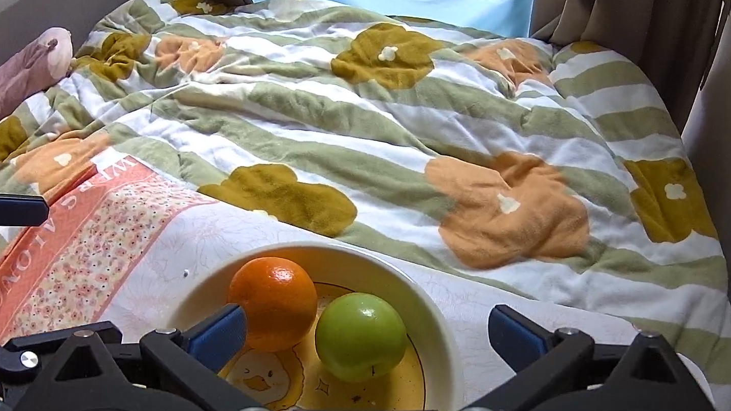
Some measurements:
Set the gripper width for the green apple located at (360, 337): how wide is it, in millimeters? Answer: 55 millimeters.
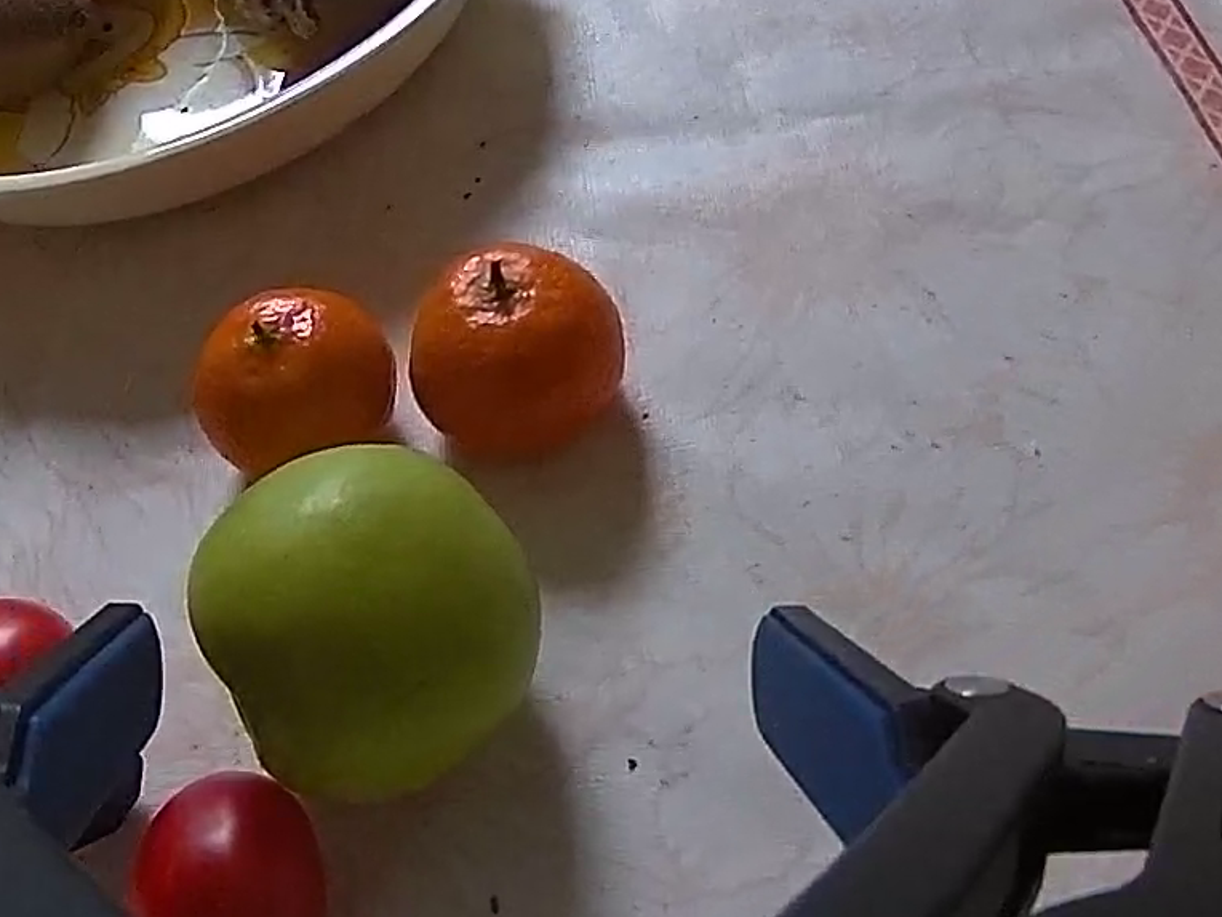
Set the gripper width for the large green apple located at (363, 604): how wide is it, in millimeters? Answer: 47 millimeters.
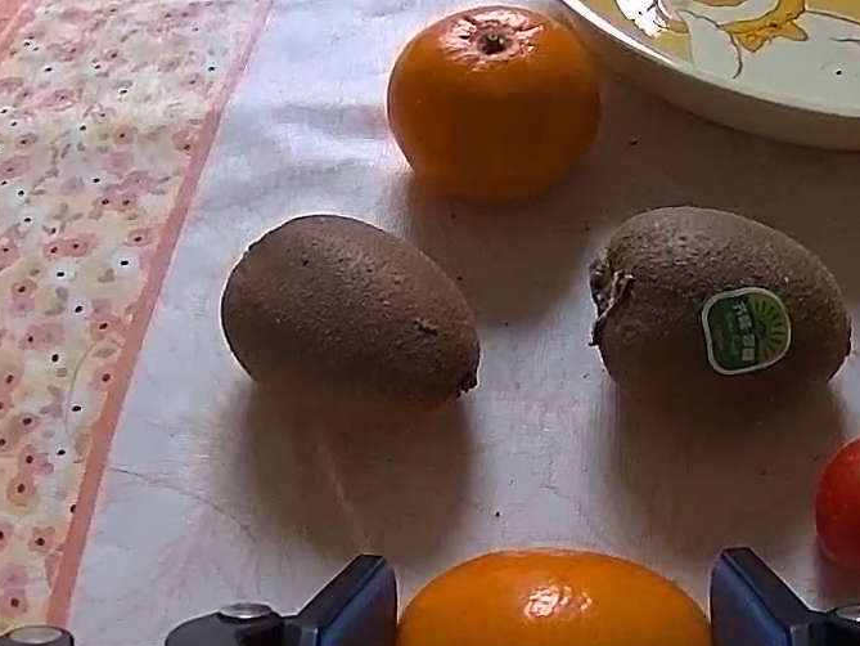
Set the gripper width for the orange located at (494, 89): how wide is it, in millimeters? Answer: 58 millimeters.
